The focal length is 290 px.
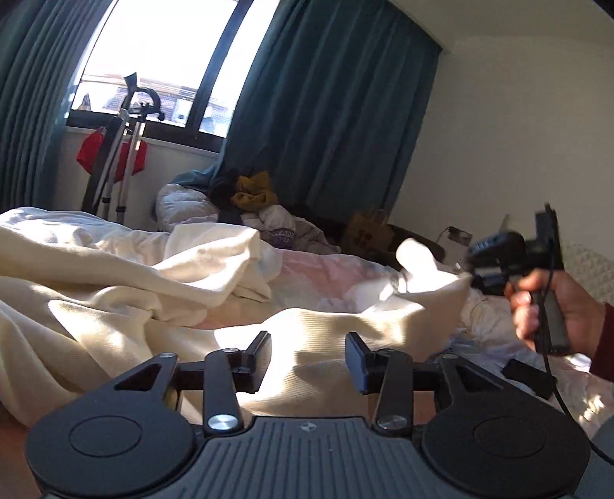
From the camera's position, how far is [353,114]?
1847 millimetres

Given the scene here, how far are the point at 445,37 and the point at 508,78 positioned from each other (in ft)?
2.43

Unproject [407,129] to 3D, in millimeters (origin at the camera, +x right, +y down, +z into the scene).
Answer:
(797, -971, 2075)

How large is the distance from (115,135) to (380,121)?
1778mm

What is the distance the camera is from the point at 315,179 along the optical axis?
186.3cm

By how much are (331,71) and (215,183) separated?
1.07m

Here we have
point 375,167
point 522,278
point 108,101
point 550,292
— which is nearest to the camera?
point 550,292

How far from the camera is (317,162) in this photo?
184.3 cm

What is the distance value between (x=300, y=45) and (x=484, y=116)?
1333 mm

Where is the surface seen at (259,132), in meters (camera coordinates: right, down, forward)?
(-0.270, -0.665, 1.525)

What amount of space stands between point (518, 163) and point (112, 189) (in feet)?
7.58

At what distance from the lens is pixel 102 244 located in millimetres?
406

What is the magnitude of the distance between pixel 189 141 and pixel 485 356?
174.3 centimetres

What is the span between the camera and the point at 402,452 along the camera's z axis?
1.79 inches

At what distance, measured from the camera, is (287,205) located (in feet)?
6.00

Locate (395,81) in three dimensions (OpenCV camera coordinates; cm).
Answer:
(65.9, -127.9, 183.8)

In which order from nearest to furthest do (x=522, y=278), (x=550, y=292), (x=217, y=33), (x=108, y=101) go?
(x=550, y=292) < (x=522, y=278) < (x=108, y=101) < (x=217, y=33)

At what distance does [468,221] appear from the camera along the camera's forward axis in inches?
65.51

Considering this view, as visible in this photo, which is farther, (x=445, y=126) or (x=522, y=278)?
(x=445, y=126)

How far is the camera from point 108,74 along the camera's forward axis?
3.837 feet

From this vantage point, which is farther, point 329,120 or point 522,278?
point 329,120

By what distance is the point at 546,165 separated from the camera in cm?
121.0

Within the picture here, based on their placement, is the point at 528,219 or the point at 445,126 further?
the point at 445,126
